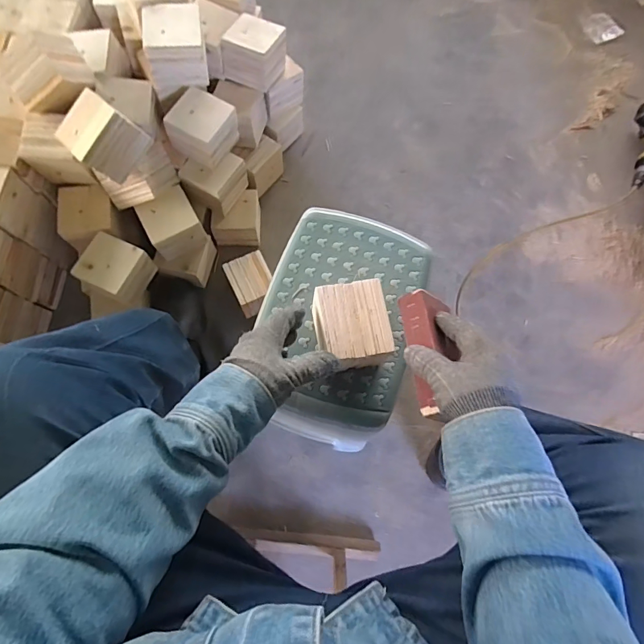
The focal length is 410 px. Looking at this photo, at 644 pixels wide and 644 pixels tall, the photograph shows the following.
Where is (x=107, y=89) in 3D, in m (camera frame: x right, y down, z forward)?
(-0.395, -0.430, 0.758)

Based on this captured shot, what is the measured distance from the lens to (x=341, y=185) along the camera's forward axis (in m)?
0.99

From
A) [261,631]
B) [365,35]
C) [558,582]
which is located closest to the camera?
[261,631]

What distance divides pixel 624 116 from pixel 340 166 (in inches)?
30.71

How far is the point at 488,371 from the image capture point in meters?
0.39

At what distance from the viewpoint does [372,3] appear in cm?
120.4

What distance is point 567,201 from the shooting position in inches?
39.63

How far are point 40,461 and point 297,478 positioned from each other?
1.715ft

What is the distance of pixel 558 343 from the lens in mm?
902

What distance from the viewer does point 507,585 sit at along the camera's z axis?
1.012 ft

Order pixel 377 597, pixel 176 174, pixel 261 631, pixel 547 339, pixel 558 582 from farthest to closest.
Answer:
pixel 547 339 → pixel 176 174 → pixel 377 597 → pixel 558 582 → pixel 261 631

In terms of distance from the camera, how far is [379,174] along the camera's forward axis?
1004 mm

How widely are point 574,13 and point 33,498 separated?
5.407ft

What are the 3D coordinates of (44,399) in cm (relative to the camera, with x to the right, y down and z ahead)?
(-24.3, 6.8, 35.9)

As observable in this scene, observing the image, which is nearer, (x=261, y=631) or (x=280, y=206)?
(x=261, y=631)

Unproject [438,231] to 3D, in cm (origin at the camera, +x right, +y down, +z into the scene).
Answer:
(28.2, -21.7, 99.0)

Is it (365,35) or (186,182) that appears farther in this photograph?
(365,35)

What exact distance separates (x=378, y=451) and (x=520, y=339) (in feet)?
1.32

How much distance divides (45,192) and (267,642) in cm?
87.2

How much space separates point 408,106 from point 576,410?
835 mm

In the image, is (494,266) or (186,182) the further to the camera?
(494,266)

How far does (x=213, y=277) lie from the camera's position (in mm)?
920

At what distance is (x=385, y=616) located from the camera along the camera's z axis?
13.45 inches
